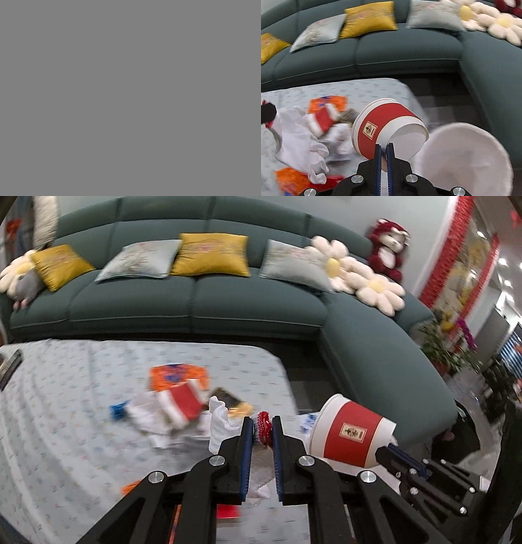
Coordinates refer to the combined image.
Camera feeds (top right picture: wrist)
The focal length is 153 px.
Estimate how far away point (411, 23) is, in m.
0.97
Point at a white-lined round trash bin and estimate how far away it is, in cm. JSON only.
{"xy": [464, 165], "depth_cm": 42.8}
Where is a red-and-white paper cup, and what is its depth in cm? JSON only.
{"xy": [387, 127], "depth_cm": 14.0}
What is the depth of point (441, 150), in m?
0.42
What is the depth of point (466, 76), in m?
0.78
